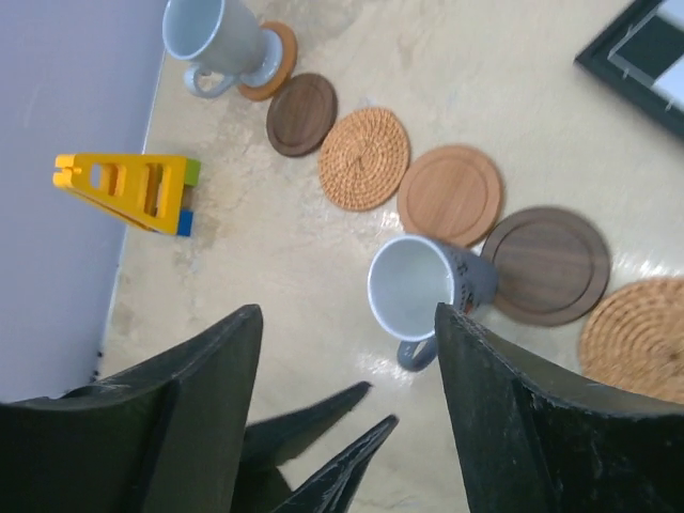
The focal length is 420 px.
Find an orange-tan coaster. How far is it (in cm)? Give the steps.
Position in the image: (450, 200)
Endpoints: (403, 180), (502, 206)
Span in pixels = sqrt((502 - 403)^2 + (206 - 180)^2) = 102 px
Physical span: about 8.7 cm
Distance = focal length * physical span / span in pixels = 420 * 8.7 / 102 = 35.8 cm
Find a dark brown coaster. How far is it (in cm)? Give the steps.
Position in the image: (549, 257)
Endpoints: (533, 208), (563, 323)
Span in pixels = sqrt((563 - 533)^2 + (323 - 208)^2) = 119 px
Physical span: about 8.7 cm
Distance = focal length * physical span / span in pixels = 420 * 8.7 / 119 = 30.7 cm
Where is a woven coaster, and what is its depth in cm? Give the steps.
Position in the image: (364, 150)
Endpoints: (363, 109), (363, 210)
Span in pixels = 210 - 109 = 101 px
Physical span: about 9.7 cm
Distance = focal length * physical span / span in pixels = 420 * 9.7 / 101 = 40.3 cm
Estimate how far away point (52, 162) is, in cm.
55.3
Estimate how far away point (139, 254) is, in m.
0.576
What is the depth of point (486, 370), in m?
0.093
